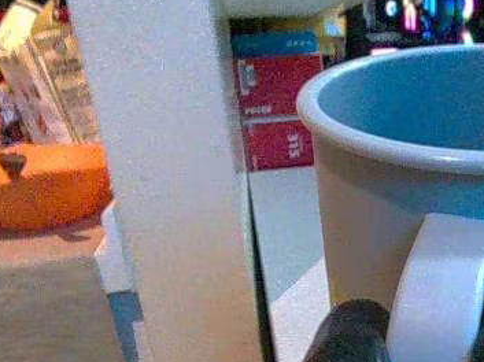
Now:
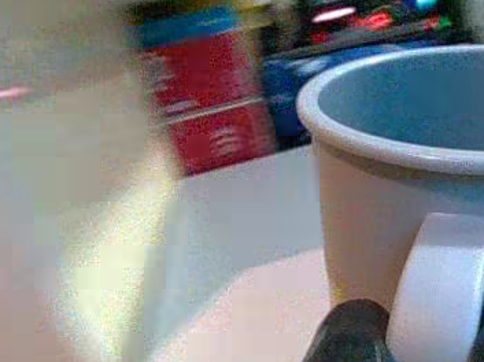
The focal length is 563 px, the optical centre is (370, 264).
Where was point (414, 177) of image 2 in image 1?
on the gripper
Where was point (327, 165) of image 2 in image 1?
on the gripper
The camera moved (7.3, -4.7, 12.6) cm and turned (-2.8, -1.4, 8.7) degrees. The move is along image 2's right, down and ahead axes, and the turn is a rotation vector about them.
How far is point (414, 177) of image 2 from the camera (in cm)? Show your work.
Match in image 1: it moves with the camera, so can't triangulate
Estimated depth ≈ 9.2 cm
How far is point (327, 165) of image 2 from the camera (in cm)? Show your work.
Match in image 1: it moves with the camera, so can't triangulate
Estimated depth ≈ 11.0 cm
